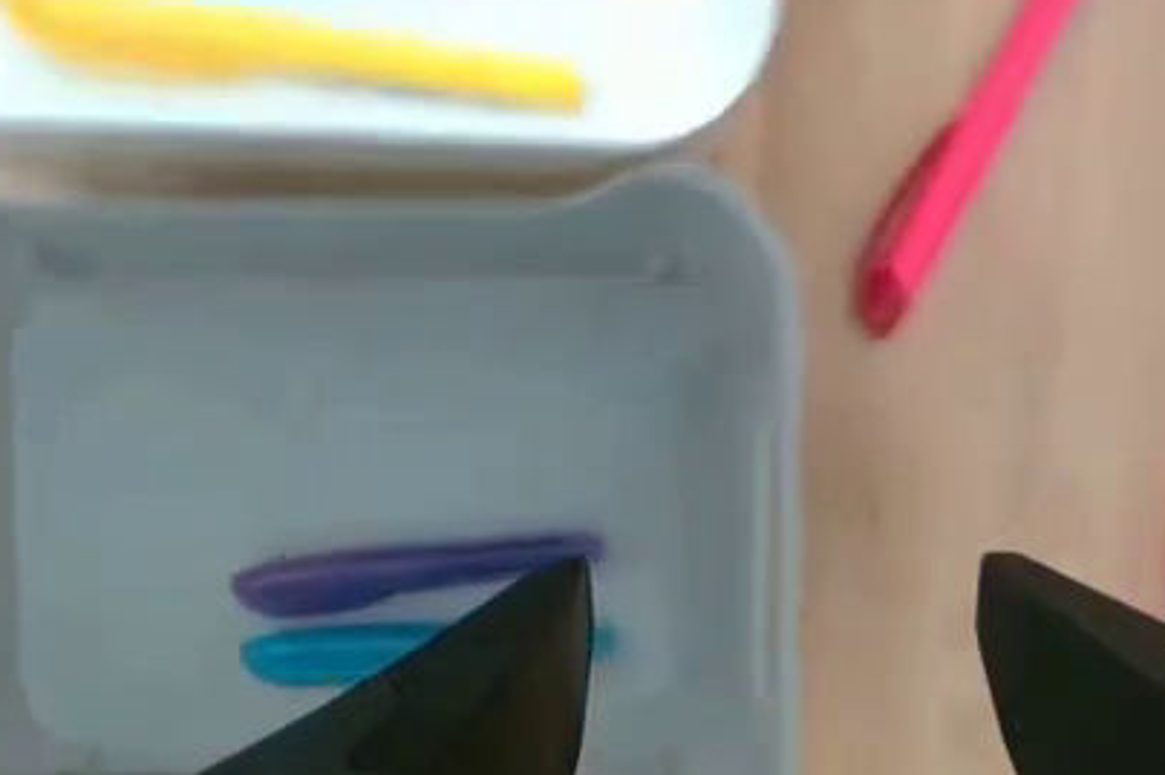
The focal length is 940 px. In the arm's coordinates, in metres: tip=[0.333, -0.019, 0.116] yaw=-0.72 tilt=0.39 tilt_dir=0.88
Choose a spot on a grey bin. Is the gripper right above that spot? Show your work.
Grey bin: at (731, 433)
Going straight down, the gripper lands at: (769, 560)
Gap right in the image: about -0.006 m
Gap up in the image: about 0.027 m
Image right, in the arm's axes = (cos(yaw), sin(yaw)) = (cos(-0.72), sin(-0.72)) = (0.752, -0.659)
Image up, in the arm's axes = (-sin(yaw), cos(yaw)) = (0.659, 0.752)
Move = gap right * image right + gap up * image up = -0.006 * (0.752, -0.659) + 0.027 * (0.659, 0.752) = (0.013, 0.024) m
New position = tip + move = (0.333, -0.019) + (0.013, 0.024) = (0.346, 0.005) m
Distance to move = sqrt(0.013^2 + 0.024^2) = 0.027 m
Lined up (within 0.02 m)? 0.027 >= 0.02, so no
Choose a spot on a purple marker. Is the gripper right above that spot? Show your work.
Purple marker: at (416, 574)
Going straight down, the gripper lands at: (769, 560)
Gap right in the image: about -0.083 m
Gap up in the image: about -0.008 m
Image right, in the arm's axes = (cos(yaw), sin(yaw)) = (cos(-0.72), sin(-0.72)) = (0.752, -0.659)
Image up, in the arm's axes = (-sin(yaw), cos(yaw)) = (0.659, 0.752)
Move = gap right * image right + gap up * image up = -0.083 * (0.752, -0.659) + (-0.008) * (0.659, 0.752) = (-0.068, 0.049) m
New position = tip + move = (0.333, -0.019) + (-0.068, 0.049) = (0.265, 0.030) m
Distance to move = sqrt((-0.068)^2 + 0.049^2) = 0.084 m
Lined up (within 0.02 m)? 0.084 >= 0.02, so no
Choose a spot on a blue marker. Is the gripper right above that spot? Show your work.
Blue marker: at (341, 655)
Going straight down, the gripper lands at: (769, 560)
Gap right in the image: about -0.101 m
Gap up in the image: about -0.027 m
Image right, in the arm's axes = (cos(yaw), sin(yaw)) = (cos(-0.72), sin(-0.72)) = (0.752, -0.659)
Image up, in the arm's axes = (-sin(yaw), cos(yaw)) = (0.659, 0.752)
Move = gap right * image right + gap up * image up = -0.101 * (0.752, -0.659) + (-0.027) * (0.659, 0.752) = (-0.094, 0.046) m
New position = tip + move = (0.333, -0.019) + (-0.094, 0.046) = (0.239, 0.027) m
Distance to move = sqrt((-0.094)^2 + 0.046^2) = 0.105 m
Lined up (within 0.02 m)? 0.105 >= 0.02, so no
